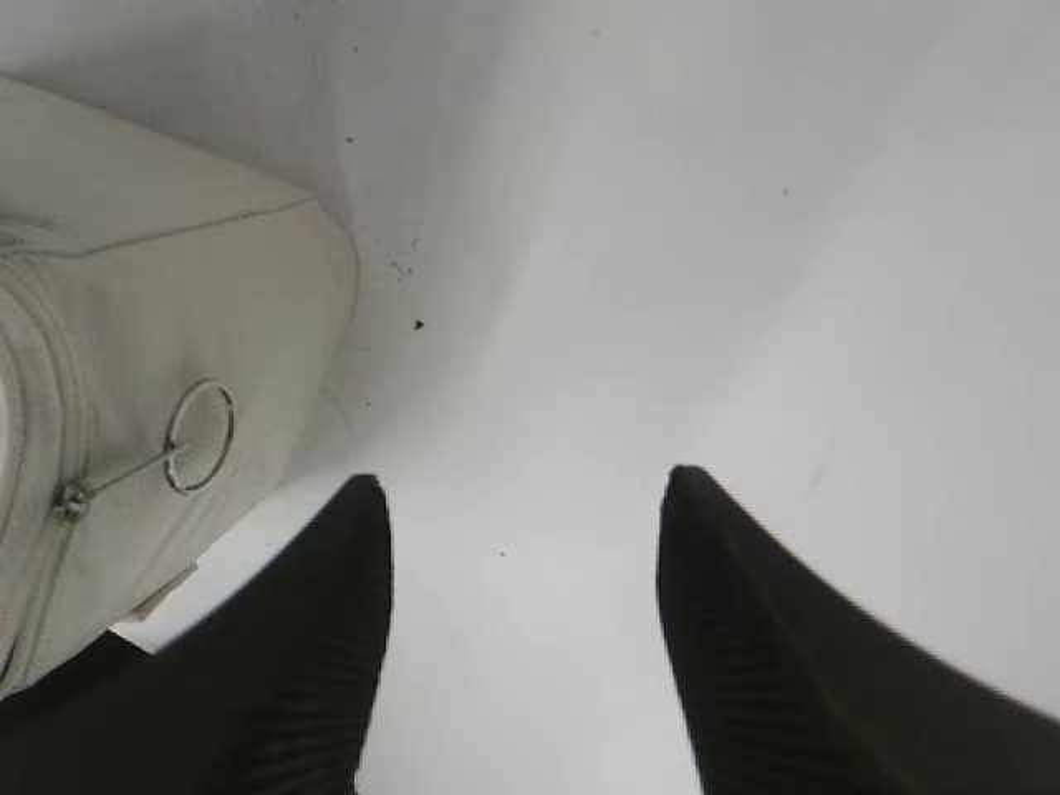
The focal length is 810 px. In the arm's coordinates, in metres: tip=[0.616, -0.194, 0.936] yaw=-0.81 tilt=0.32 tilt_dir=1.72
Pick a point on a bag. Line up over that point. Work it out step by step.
Bag: pixel (151, 298)
Going straight down, the gripper lands at: (636, 338)
Offset right in the image ≈ -0.108 m
Offset up in the image ≈ 0.021 m
Image right, in the arm's axes = (cos(yaw), sin(yaw)) = (cos(-0.81), sin(-0.81)) = (0.689, -0.724)
Image up, in the arm's axes = (-sin(yaw), cos(yaw)) = (0.724, 0.689)
Move = offset right × image right + offset up × image up = -0.108 × (0.689, -0.724) + 0.021 × (0.724, 0.689) = (-0.059, 0.093) m
Target = tip + move = (0.616, -0.194) + (-0.059, 0.093) = (0.557, -0.101) m
Distance to move = √((-0.059)² + 0.093²) = 0.110 m
Already lined up (within 0.02 m)? 0.110 ≥ 0.02, so no
